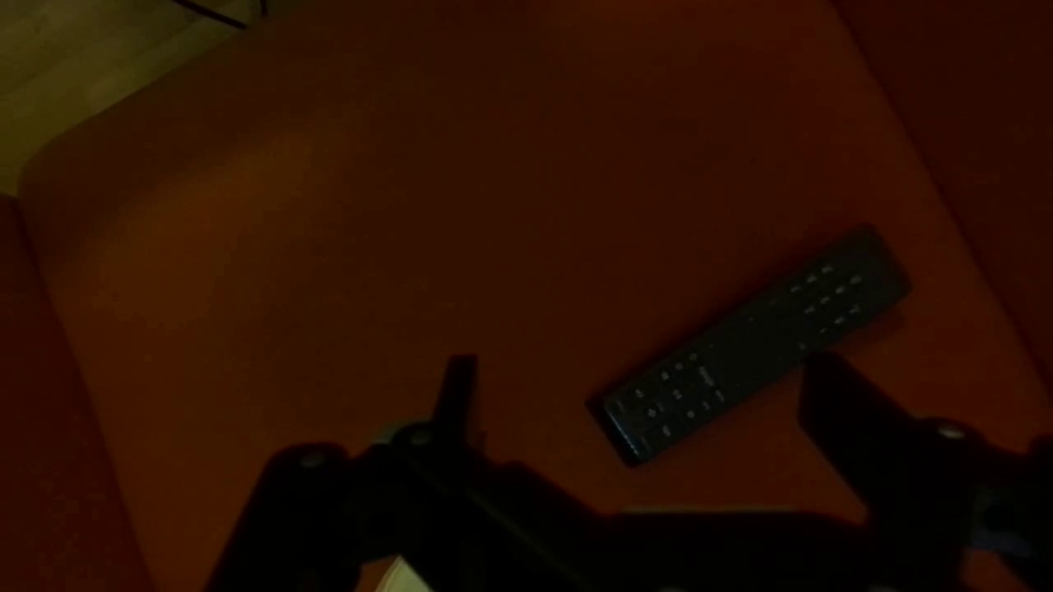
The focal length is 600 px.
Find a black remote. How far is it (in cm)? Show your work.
Position in the image: (850, 284)
Opposite edges: (609, 437), (891, 256)
Size in the image = √((891 − 609)² + (437 − 256)²) = 335 px
Physical size ≈ 18.2 cm
Distance = focal length × physical size / size in the image = 600 × 18.2 / 335 = 32.6 cm
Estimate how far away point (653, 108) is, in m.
0.37
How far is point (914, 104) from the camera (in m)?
0.35
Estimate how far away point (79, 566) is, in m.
0.36
